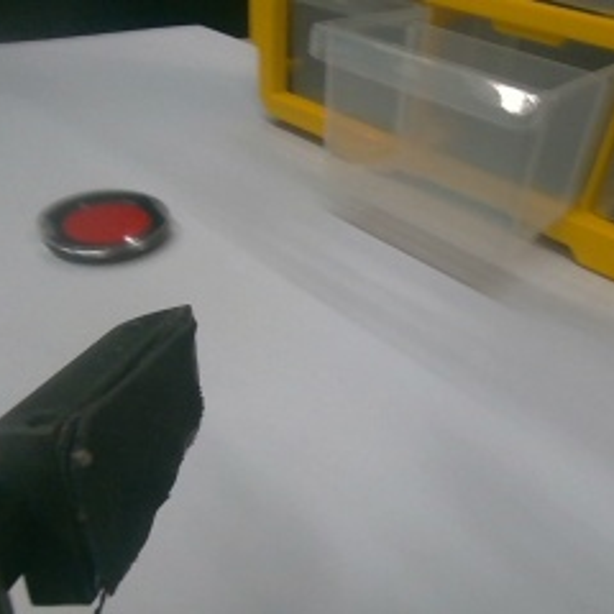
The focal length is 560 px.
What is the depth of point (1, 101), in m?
0.411
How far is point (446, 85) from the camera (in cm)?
22.3
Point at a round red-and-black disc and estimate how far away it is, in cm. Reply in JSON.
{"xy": [101, 226], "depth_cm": 27.6}
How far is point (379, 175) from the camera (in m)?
0.280
